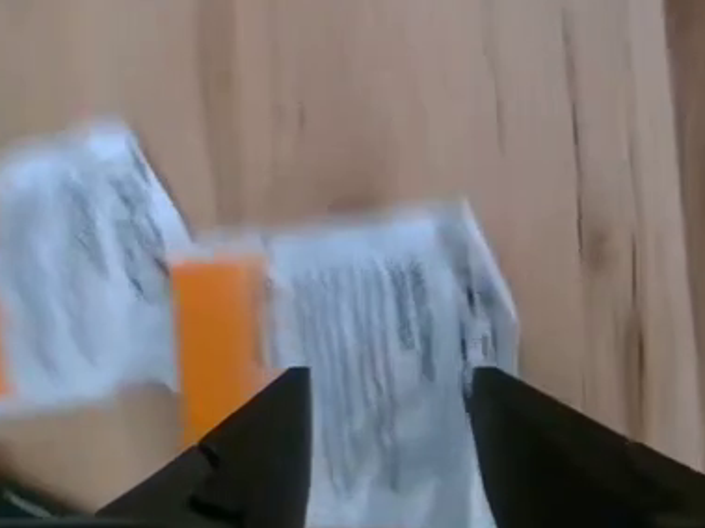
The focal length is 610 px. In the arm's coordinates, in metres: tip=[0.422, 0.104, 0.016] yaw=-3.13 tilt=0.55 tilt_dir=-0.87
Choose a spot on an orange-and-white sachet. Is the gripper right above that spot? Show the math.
Orange-and-white sachet: pixel (352, 354)
Spot straight below the gripper: (418, 382)
Error right in the picture: about -0.014 m
Error up in the picture: about 0.005 m
Picture right, in the arm's axes = (cos(yaw), sin(yaw)) = (cos(-3.13), sin(-3.13)) = (-1.000, -0.012)
Picture up, in the arm's axes = (-sin(yaw), cos(yaw)) = (0.012, -1.000)
Move = error right * picture right + error up * picture up = -0.014 * (-1.000, -0.012) + 0.005 * (0.012, -1.000) = (0.014, -0.005) m
Goal = tip + move = (0.422, 0.104) + (0.014, -0.005) = (0.436, 0.099) m
Length of the move = sqrt(0.014^2 + (-0.005)^2) = 0.015 m
Lined up (within 0.02 m)? 0.015 < 0.02, so yes
